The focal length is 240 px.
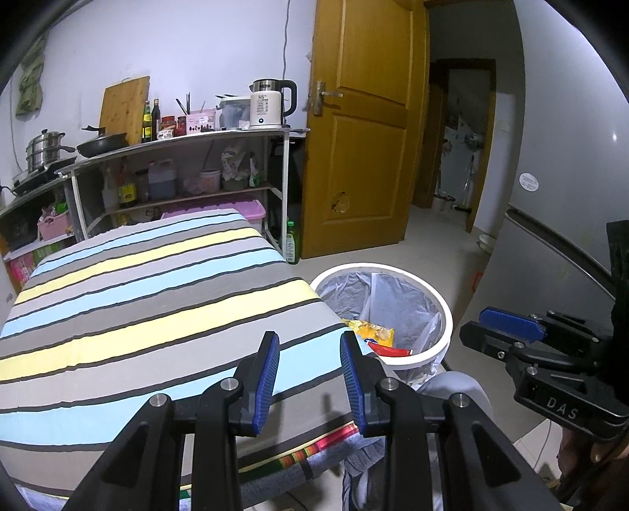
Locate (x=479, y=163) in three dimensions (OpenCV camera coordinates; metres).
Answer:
(2.539, -1.682, 2.722)

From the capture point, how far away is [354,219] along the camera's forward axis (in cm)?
140.9

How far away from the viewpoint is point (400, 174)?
4.539ft

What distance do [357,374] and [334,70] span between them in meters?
1.301

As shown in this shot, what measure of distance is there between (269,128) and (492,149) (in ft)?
7.122

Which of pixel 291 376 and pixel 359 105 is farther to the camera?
pixel 359 105

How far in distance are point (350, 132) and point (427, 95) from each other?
0.704 meters

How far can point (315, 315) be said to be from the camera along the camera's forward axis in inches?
10.96

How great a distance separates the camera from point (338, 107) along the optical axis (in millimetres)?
985

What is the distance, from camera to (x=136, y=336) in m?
0.218

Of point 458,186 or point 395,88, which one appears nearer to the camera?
point 395,88

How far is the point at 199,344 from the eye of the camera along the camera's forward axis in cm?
22.5

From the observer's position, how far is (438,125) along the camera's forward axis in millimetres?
2183

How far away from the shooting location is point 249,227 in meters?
0.482

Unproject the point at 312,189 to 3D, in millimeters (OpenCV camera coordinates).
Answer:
(4, -436, 1187)

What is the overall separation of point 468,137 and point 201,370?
3.878 meters

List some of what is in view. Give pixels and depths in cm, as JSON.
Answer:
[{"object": "striped table", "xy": [130, 299], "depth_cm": 26.7}]

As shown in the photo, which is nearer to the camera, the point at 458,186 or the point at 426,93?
the point at 426,93
